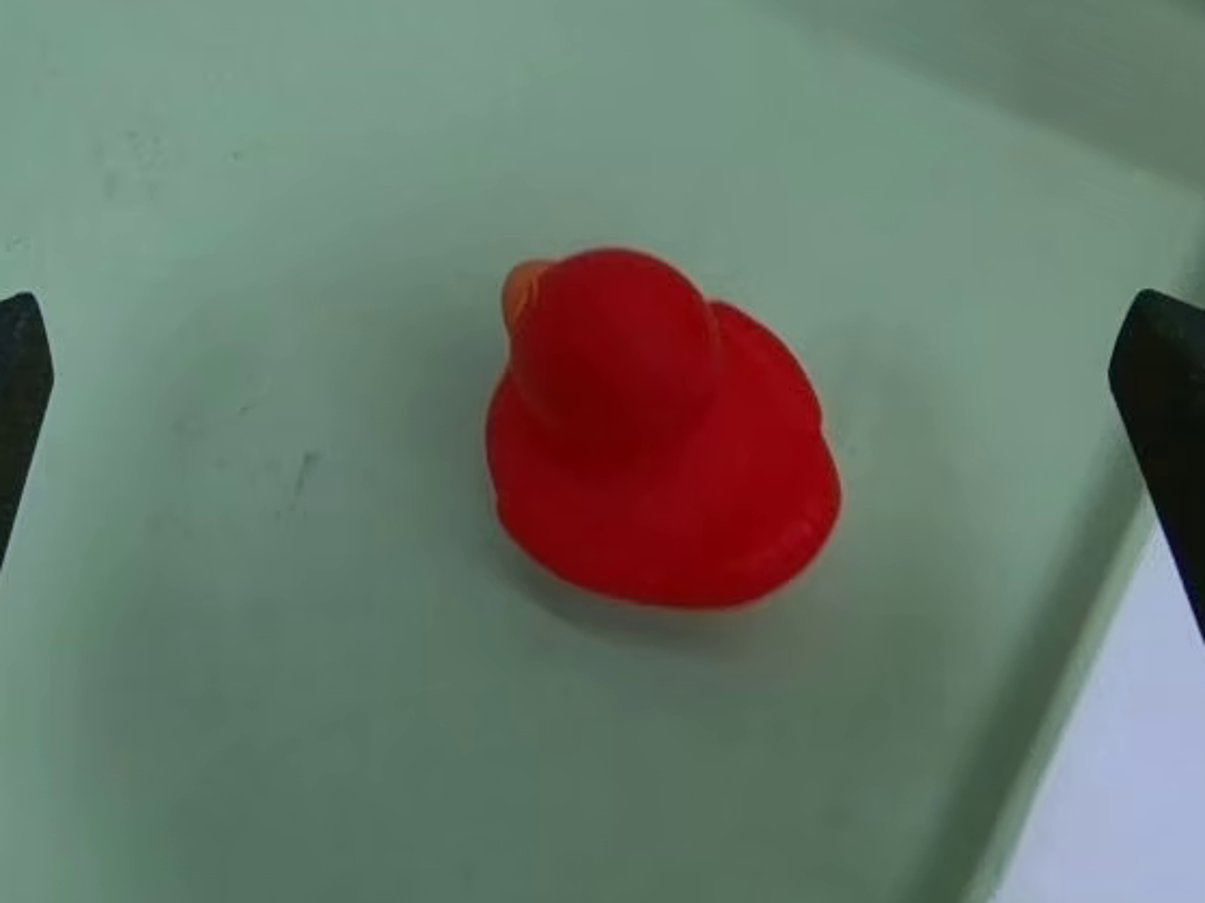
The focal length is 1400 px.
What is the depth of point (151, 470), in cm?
21.6
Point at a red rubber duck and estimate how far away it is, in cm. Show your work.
Position in the image: (660, 445)
Opposite edges: (490, 409), (832, 453)
Apparent span = sqrt((832 - 490)^2 + (453 - 409)^2) = 345 px
True span ≈ 4.6 cm
Distance = focal length * true span / apparent span = 1400 * 4.6 / 345 = 18.7 cm
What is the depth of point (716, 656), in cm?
19.9
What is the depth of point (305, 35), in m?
0.248
